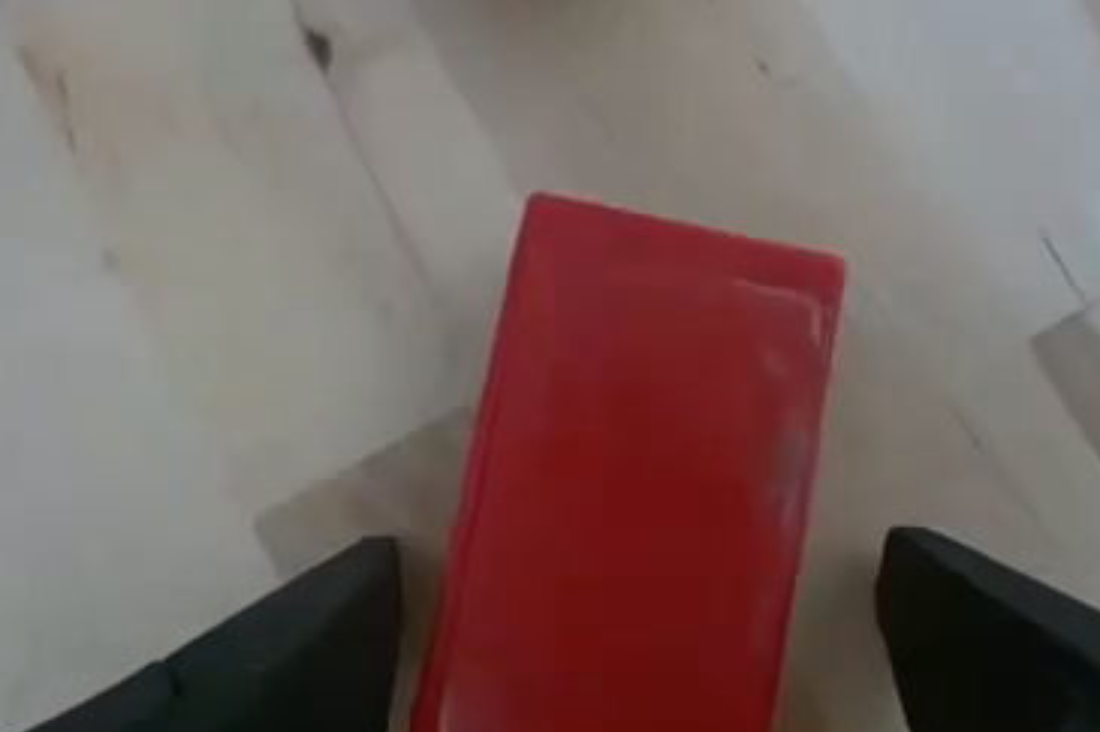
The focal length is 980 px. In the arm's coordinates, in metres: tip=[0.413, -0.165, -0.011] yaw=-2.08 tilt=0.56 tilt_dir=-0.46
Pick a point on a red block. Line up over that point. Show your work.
Red block: at (631, 561)
Spot straight below the gripper: (651, 574)
Error right in the image ≈ -0.003 m
Error up in the image ≈ 0.001 m
Image right, in the arm's axes = (cos(yaw), sin(yaw)) = (cos(-2.08), sin(-2.08)) = (-0.487, -0.873)
Image up, in the arm's axes = (-sin(yaw), cos(yaw)) = (0.873, -0.487)
Move = error right · image right + error up · image up = -0.003 · (-0.487, -0.873) + 0.001 · (0.873, -0.487) = (0.002, 0.002) m
Target = tip + move = (0.413, -0.165) + (0.002, 0.002) = (0.415, -0.163) m
Length of the move = √(0.002² + 0.002²) = 0.003 m
Lined up before moving (within 0.02 m)? 0.003 < 0.02, so yes
